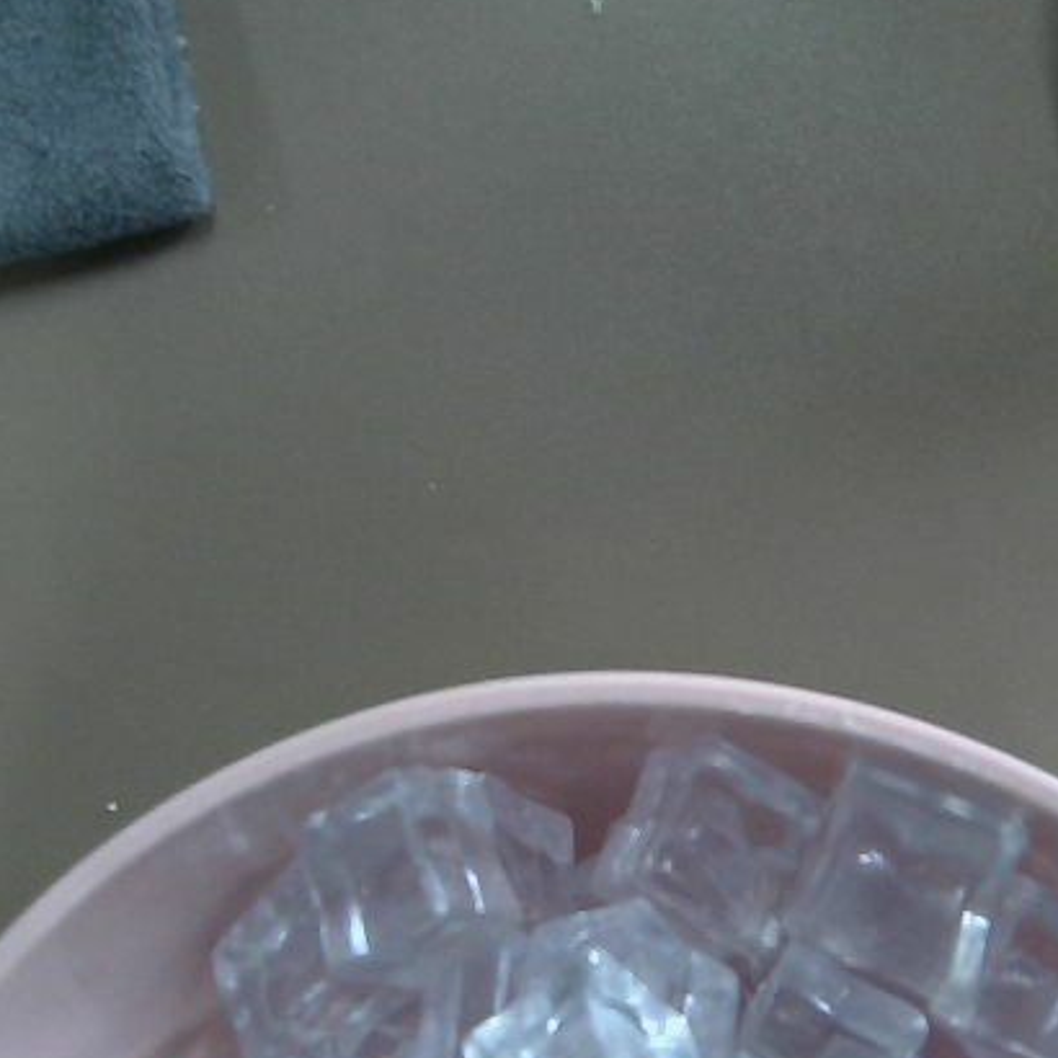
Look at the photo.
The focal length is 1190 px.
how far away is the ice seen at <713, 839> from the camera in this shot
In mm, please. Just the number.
161
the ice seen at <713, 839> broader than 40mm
No.
